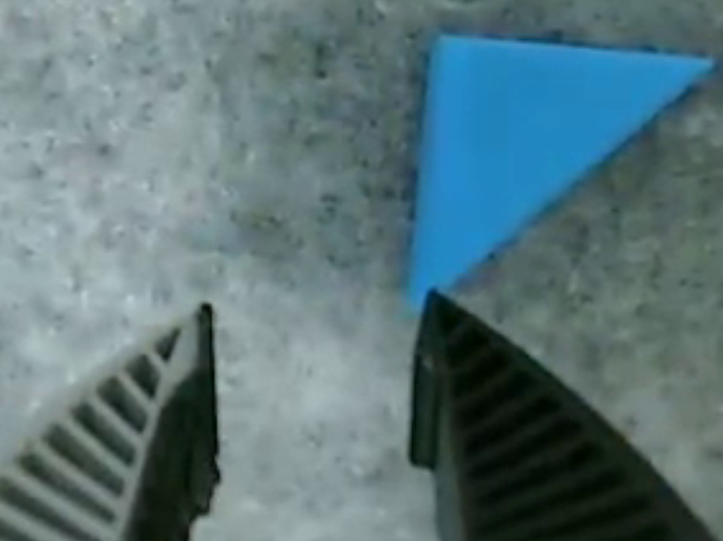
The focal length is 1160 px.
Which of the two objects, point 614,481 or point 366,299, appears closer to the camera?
point 614,481

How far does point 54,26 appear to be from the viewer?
128 mm

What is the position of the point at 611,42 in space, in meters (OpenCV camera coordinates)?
(0.029, -0.027, 0.136)

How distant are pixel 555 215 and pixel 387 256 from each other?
0.02 meters

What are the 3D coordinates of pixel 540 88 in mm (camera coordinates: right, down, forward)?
(20, -20, 130)

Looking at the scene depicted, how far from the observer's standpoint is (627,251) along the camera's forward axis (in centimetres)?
14.2

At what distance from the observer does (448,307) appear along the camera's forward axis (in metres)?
0.13

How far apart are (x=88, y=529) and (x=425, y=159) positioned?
2.27 inches

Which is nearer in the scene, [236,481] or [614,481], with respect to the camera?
[614,481]

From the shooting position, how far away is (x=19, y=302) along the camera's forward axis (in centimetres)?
13.5

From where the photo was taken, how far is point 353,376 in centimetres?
14.2

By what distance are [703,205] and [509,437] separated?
5.0 centimetres

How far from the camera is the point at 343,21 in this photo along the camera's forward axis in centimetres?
13.2

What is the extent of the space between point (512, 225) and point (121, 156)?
45mm

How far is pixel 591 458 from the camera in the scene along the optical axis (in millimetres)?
103

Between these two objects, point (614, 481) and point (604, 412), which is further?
point (604, 412)

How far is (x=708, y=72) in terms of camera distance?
0.14 m

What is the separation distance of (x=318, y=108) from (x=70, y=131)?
0.03 m

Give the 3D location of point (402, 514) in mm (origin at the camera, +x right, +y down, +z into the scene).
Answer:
(5, 30, 147)

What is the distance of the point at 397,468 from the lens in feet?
0.48
